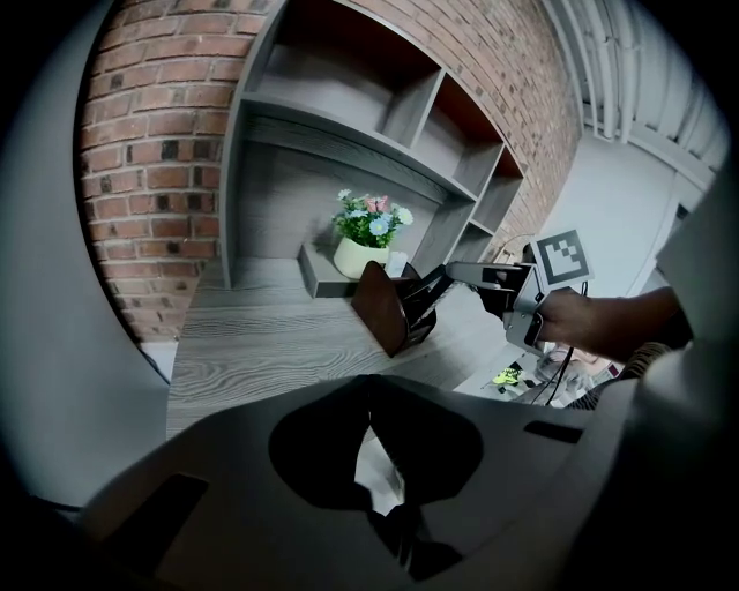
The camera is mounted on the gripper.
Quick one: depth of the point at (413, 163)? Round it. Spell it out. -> thirteen inches
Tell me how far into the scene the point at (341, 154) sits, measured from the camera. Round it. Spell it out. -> thirteen inches
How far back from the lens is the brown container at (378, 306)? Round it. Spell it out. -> thirteen inches
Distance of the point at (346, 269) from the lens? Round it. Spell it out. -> fifteen inches
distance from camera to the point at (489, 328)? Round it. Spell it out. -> twenty-one inches
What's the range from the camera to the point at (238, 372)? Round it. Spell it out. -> eight inches
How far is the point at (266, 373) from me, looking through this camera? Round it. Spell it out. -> eight inches
